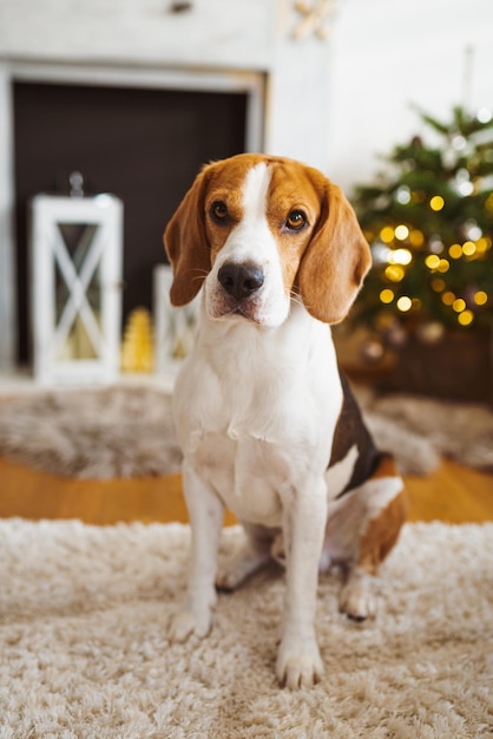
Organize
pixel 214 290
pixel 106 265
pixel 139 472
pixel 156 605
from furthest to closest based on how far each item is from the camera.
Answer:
pixel 106 265
pixel 139 472
pixel 156 605
pixel 214 290

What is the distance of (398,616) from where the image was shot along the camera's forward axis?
5.39 ft

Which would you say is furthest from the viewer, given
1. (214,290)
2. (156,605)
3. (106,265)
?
(106,265)

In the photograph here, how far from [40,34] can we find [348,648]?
10.9 feet

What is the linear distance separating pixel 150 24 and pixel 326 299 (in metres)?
2.91

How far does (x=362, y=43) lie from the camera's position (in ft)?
13.6

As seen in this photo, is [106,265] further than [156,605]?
Yes

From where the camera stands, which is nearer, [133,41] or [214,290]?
[214,290]

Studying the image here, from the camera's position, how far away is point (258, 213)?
1261 millimetres

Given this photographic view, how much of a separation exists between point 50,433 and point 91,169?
1.82 metres

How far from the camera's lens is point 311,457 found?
1.38m

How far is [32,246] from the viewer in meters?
3.58

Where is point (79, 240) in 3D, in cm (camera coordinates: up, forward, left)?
(65, 358, 85)

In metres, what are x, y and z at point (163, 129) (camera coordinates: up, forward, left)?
(1.36, 3.99, 0.47)

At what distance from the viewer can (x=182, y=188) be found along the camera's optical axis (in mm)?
4086

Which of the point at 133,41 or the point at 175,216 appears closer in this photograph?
the point at 175,216

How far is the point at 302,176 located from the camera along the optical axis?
4.29 feet

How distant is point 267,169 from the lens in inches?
50.1

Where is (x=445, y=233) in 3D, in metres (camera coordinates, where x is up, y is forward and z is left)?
(0.65, 3.35, -0.94)

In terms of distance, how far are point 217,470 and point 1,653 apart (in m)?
0.57

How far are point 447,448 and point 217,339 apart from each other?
1.80 m

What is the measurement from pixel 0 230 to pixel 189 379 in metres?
2.84

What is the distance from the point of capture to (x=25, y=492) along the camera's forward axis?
2359 millimetres
